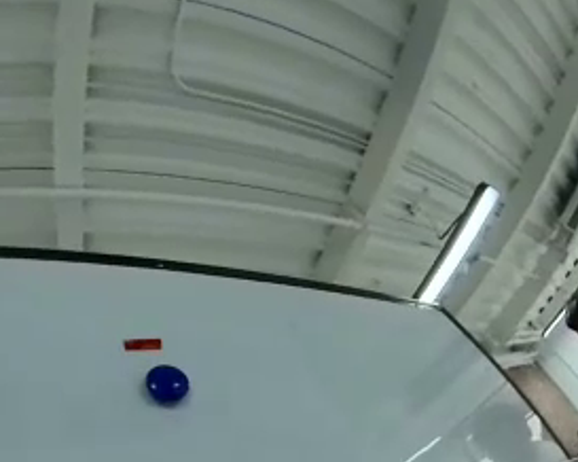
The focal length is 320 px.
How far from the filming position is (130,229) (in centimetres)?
147.2

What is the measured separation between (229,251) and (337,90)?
99.4cm

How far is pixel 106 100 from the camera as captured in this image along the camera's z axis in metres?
1.191

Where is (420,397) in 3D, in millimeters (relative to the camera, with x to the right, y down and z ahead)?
(143, 157, 299)

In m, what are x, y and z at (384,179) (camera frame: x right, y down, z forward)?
(0.497, -0.280, 1.798)

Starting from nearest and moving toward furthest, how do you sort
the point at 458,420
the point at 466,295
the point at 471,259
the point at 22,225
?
the point at 458,420 < the point at 22,225 < the point at 471,259 < the point at 466,295

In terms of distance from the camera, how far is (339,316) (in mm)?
367

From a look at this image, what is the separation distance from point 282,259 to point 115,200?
1032 mm

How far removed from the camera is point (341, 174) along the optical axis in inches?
75.09

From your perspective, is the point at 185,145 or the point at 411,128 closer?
the point at 185,145

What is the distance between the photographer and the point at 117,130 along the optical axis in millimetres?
1257

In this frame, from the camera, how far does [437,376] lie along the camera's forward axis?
1.169 feet

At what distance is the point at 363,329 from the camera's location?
0.368 meters

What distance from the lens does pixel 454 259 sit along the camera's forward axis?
1979 mm

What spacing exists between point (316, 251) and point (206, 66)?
1209mm

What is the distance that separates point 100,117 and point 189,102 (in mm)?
371

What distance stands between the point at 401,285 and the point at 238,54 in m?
2.010

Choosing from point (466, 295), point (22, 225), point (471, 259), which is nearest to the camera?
point (22, 225)

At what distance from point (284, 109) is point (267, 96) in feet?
0.350

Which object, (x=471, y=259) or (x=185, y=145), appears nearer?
(x=185, y=145)

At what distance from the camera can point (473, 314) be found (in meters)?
3.395

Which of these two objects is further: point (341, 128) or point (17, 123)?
point (341, 128)

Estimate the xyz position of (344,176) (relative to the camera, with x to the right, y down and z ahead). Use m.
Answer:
(0.307, -0.304, 1.922)
